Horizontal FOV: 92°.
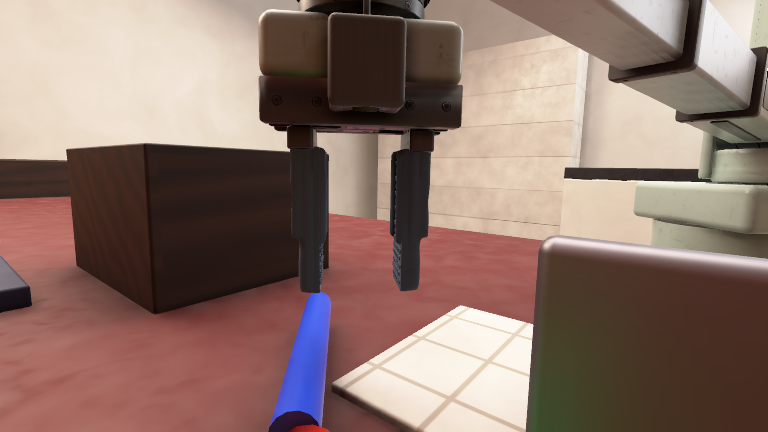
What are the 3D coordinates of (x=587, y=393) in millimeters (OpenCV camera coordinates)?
(23, 20, 42)

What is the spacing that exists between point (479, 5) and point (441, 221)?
6.325 ft

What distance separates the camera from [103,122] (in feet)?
7.063

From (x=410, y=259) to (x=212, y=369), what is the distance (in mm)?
144

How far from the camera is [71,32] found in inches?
78.96

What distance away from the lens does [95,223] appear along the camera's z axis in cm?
39.0

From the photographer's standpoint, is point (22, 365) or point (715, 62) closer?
point (22, 365)

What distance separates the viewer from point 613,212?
215.7 centimetres

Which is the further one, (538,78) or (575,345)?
(538,78)

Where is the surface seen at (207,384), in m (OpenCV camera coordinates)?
(-0.101, 0.097, 0.212)

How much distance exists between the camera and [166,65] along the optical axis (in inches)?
93.88

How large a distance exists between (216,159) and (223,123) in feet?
8.743

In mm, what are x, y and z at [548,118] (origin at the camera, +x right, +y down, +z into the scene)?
(1191, -706, 2673)

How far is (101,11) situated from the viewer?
209.9cm

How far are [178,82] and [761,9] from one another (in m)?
2.783

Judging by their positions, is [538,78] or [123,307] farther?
[538,78]

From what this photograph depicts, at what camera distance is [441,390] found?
202 millimetres

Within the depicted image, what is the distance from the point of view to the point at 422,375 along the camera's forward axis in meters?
0.217

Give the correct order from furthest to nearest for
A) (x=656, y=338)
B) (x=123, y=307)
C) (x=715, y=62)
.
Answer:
1. (x=715, y=62)
2. (x=123, y=307)
3. (x=656, y=338)

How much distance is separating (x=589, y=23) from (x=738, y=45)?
31.1 cm

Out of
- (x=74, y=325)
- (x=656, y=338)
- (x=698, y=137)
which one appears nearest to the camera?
(x=656, y=338)

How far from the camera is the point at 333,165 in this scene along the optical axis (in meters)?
3.622

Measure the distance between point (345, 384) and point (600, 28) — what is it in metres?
0.346
